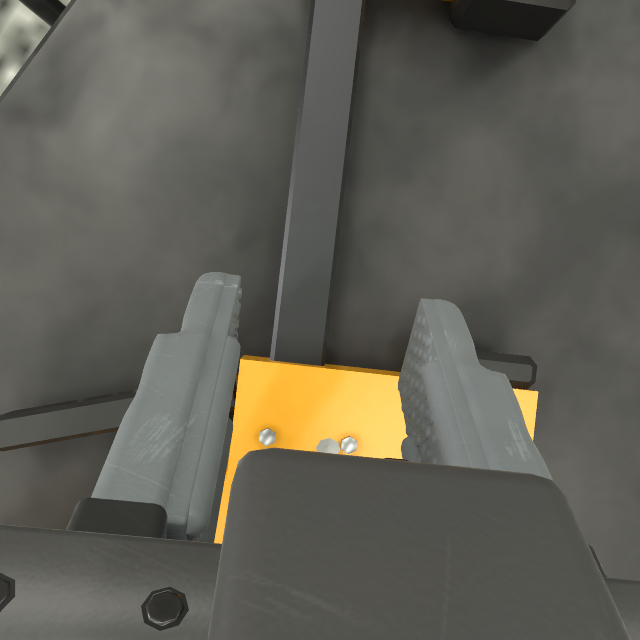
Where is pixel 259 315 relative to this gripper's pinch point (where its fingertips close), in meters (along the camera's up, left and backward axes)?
(0.005, 0.025, -0.078)

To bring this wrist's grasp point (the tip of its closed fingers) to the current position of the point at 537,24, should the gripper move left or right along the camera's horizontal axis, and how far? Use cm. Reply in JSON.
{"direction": "right", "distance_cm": 8.2}

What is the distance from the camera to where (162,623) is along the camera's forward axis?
62mm

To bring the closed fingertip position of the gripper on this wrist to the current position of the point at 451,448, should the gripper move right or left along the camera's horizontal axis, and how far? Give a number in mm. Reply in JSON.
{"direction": "right", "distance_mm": 22}

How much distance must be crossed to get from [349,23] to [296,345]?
0.119 metres

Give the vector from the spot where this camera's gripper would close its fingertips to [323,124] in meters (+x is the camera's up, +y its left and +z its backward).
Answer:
(0.074, 0.000, -0.062)

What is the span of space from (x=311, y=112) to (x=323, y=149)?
0.014 meters

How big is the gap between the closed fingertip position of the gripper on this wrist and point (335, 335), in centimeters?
8.0

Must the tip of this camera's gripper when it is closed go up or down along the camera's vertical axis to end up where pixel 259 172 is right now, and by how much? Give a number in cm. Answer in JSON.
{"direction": "up", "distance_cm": 6.1}

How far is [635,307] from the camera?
249 mm

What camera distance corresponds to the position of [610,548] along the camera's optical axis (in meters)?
0.247

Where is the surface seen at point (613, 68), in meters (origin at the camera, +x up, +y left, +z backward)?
(0.103, -0.121, -0.249)

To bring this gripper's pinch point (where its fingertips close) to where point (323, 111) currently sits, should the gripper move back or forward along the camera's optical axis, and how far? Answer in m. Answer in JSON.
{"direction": "forward", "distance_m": 0.062}

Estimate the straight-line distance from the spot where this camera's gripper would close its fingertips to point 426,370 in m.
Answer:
0.037

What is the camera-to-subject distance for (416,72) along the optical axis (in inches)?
9.52

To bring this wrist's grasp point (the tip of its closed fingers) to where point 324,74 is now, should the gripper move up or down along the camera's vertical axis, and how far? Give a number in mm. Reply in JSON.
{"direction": "up", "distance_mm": 93}

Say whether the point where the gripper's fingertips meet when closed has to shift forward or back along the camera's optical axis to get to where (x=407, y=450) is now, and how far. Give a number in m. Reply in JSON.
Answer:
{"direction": "back", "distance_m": 0.020}

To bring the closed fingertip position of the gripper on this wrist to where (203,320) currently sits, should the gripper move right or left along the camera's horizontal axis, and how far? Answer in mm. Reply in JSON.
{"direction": "left", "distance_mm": 26}

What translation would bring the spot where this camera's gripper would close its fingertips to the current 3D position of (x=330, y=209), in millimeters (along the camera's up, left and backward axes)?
(43, -3, -62)
